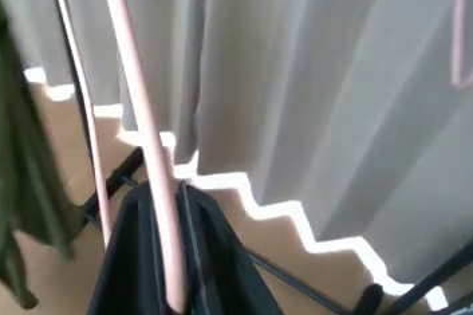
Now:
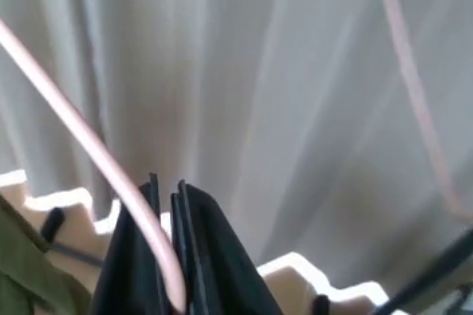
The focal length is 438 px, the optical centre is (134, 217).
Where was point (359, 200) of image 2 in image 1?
[438, 192]
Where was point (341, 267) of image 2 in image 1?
[400, 259]
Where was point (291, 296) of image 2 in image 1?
[345, 279]
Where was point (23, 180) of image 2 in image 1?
[120, 114]
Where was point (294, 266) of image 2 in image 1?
[356, 250]
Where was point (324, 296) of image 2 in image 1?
[378, 286]
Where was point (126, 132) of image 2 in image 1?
[219, 80]
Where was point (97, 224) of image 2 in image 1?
[175, 168]
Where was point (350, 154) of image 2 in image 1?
[436, 139]
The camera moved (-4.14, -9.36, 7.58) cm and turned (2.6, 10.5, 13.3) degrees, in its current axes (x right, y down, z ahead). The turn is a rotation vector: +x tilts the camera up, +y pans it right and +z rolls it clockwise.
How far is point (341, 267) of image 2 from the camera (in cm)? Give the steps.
Same point in image 1: (400, 259)
Lens distortion: small
Without the rotation = (400, 259) rotated by (-2.6, -10.5, -13.3) degrees = (306, 226)
Shift in y = 226 − 267 = -41 px
Pixels from centre = 226 − 217 = 9 px
Depth = (focal length × move down − pixels from centre × move ahead) / shift = (438 × (-9.36) − 9 × 7.58) / (-41) = (-4099.68 − 68.22) / (-41) = -4167.9 / (-41) = 101.7 cm
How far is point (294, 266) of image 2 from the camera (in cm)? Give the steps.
Same point in image 1: (356, 250)
Lens distortion: small
Without the rotation = (356, 250) rotated by (-2.6, -10.5, -13.3) degrees = (267, 227)
Shift in y = 227 − 266 = -39 px
Pixels from centre = 227 − 217 = 10 px
Depth = (focal length × move down − pixels from centre × move ahead) / shift = (438 × (-9.36) − 10 × 7.58) / (-39) = (-4099.68 − 75.8) / (-39) = -4175.48 / (-39) = 107.1 cm
